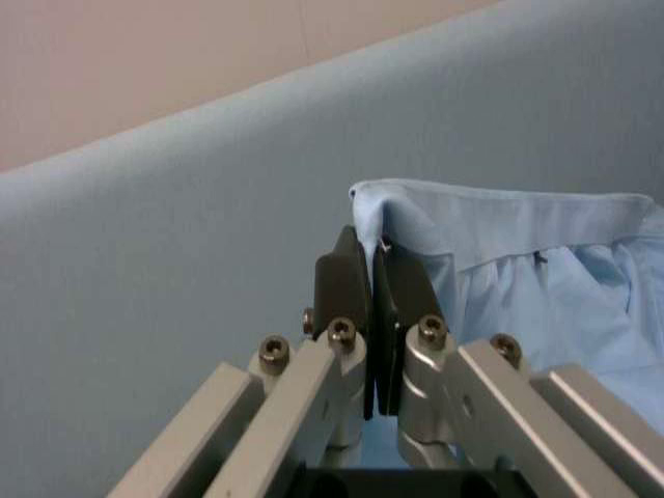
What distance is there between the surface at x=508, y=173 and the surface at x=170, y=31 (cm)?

48.3 centimeters

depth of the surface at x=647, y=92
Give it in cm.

45.9 centimeters

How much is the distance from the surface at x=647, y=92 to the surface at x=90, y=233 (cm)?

74.9 centimeters

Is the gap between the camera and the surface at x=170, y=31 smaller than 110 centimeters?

yes

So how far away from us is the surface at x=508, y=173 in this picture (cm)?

46.3 centimeters

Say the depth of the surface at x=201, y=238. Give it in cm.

43.3 centimeters

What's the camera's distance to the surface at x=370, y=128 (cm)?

42.2 centimeters

